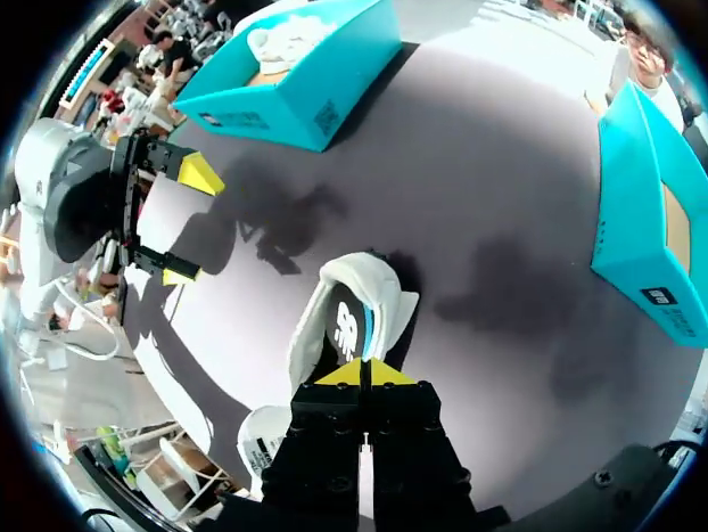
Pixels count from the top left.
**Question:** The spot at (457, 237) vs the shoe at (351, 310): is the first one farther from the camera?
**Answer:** Yep

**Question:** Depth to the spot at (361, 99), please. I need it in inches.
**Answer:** 12.8 inches

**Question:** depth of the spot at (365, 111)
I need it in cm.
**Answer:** 31.8 centimetres

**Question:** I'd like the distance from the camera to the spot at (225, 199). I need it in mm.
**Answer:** 376 millimetres

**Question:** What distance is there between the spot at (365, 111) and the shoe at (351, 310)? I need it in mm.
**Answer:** 304 millimetres

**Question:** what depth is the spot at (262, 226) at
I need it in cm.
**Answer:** 33.9 centimetres

